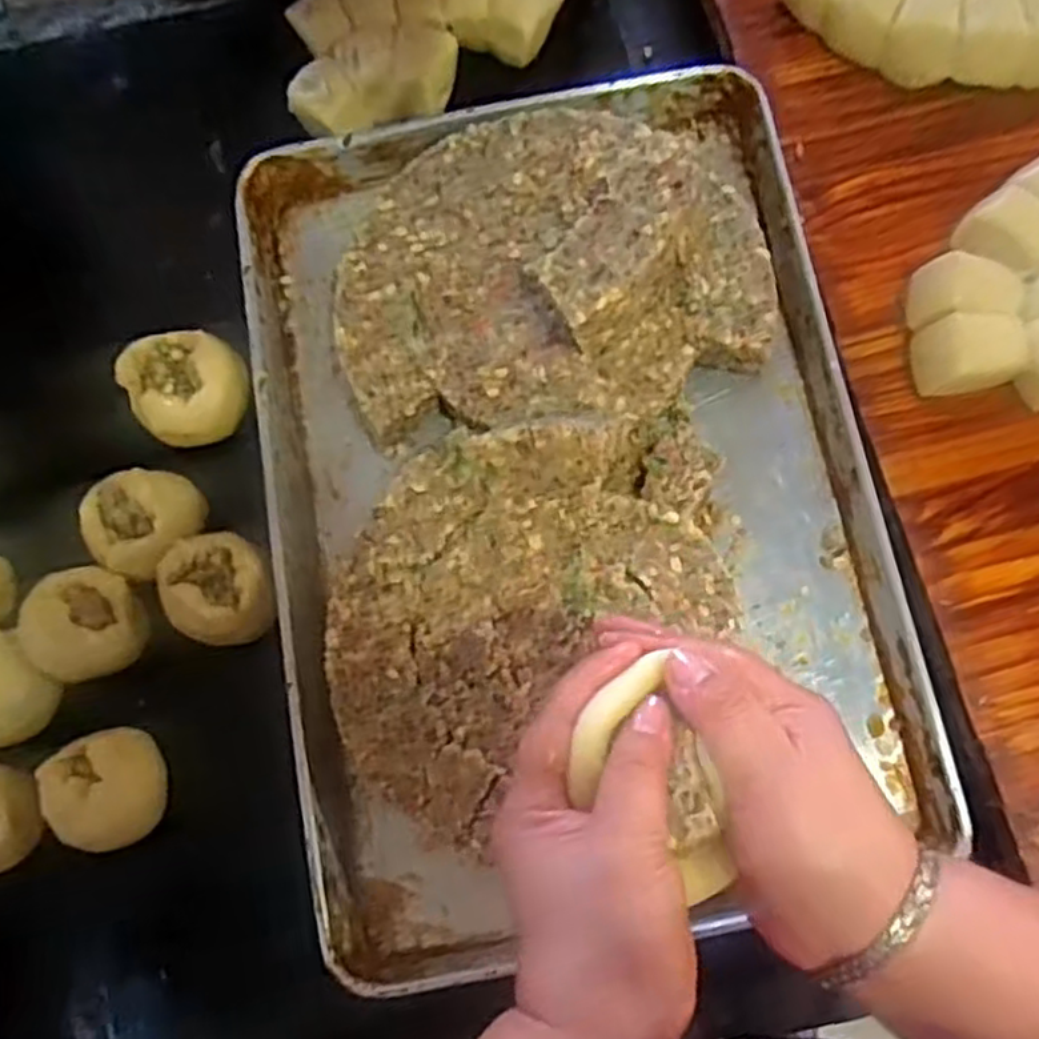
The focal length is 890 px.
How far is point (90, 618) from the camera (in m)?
0.585
